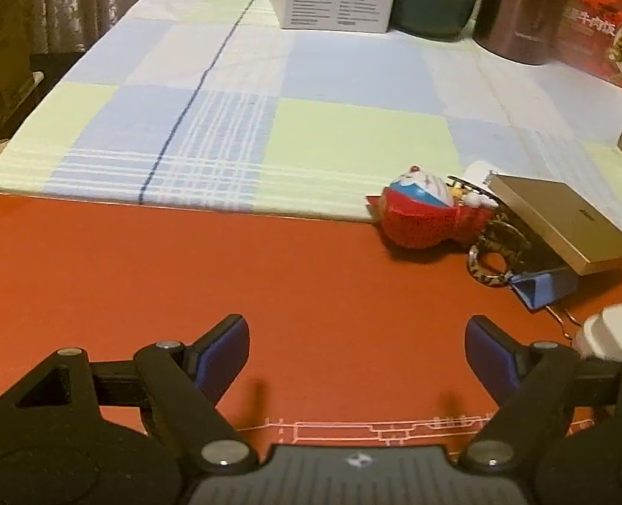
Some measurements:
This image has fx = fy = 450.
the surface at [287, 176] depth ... 29.8 centimeters
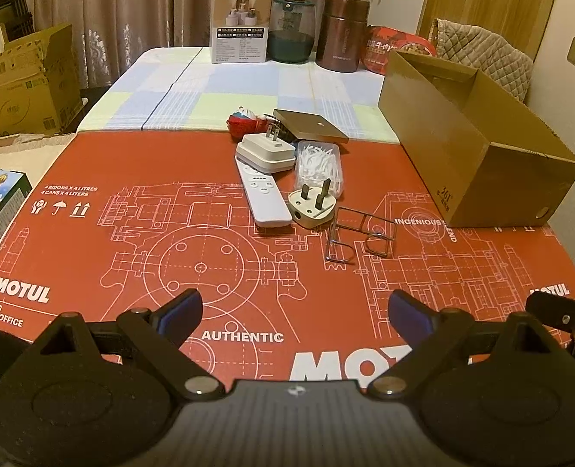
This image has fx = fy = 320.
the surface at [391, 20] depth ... 88.2 centimeters
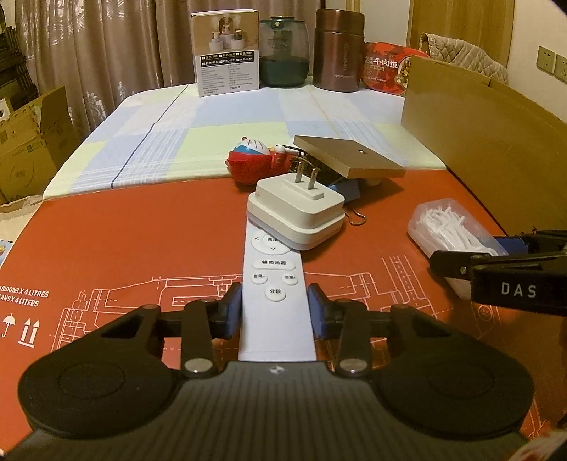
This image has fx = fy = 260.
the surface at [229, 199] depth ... 25.0 centimeters
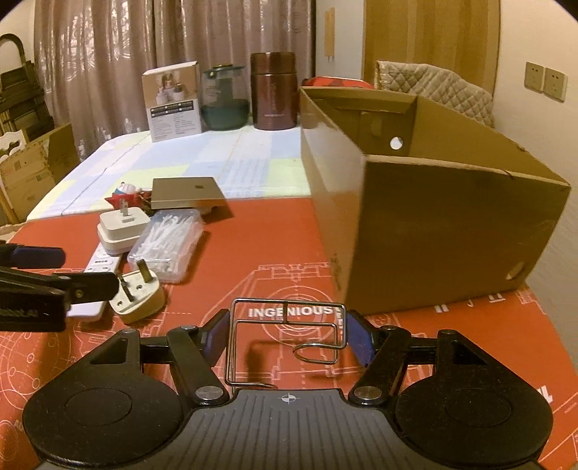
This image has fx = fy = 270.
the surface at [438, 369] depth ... 6.2 centimeters
